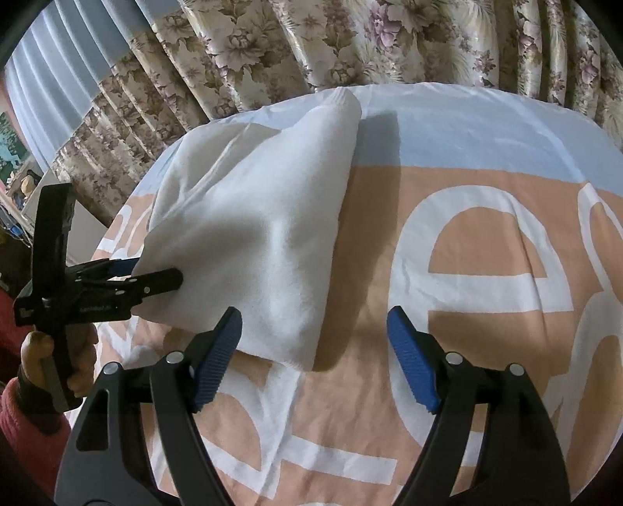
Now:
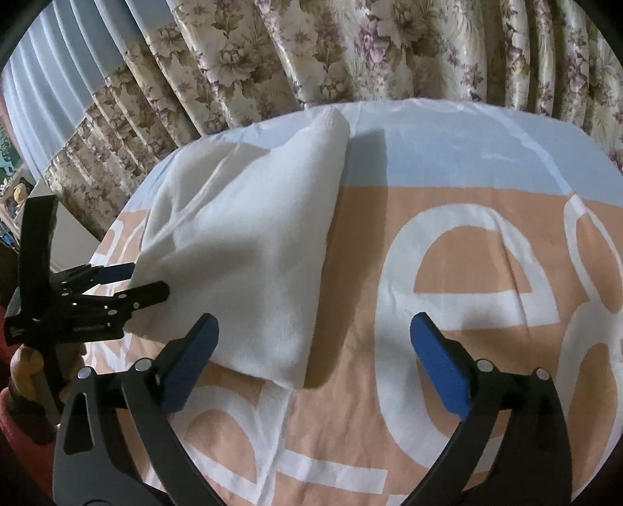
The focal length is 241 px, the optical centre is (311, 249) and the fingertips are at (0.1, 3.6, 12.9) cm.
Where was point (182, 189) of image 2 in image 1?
[190, 170]
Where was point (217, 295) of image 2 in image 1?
[226, 274]
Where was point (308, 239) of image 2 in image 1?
[319, 216]
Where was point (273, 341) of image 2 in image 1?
[282, 321]
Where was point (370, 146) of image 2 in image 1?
[382, 127]
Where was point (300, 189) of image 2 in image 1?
[311, 167]
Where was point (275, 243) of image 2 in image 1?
[287, 219]
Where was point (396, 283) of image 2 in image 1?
[410, 262]
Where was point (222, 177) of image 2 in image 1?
[232, 156]
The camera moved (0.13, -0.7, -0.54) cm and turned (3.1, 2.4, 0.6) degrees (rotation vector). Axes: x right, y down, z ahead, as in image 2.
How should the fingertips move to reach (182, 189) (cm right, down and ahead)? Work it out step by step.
In image 1: (190, 170)
Lens distortion: too large to triangulate
Depth ~ 22.8 cm
Right of the camera ~ -14.0 cm
Down from the camera ~ -6.4 cm
From the fingertips = (right, down, depth) - fingertips = (-14.0, -6.4, 22.8) - (0.1, 3.6, 12.9) = (-14.1, -10.0, 9.9) cm
Would closing now pinch that exact spot? no
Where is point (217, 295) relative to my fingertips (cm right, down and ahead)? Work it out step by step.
In image 1: (226, 274)
Lens distortion: small
Corrected for the turn = (226, 274) rotated by (-3.1, -2.4, -0.6) degrees = (214, 289)
Parallax in y = 289 - 295 = -6 px, too small to triangulate
Depth ~ 16.8 cm
Right of the camera ~ -7.1 cm
Down from the camera ~ 3.4 cm
From the fingertips = (right, down, depth) - fingertips = (-7.1, 3.4, 16.8) - (0.1, 3.6, 12.9) = (-7.2, -0.2, 3.9) cm
Would closing now pinch that exact spot? no
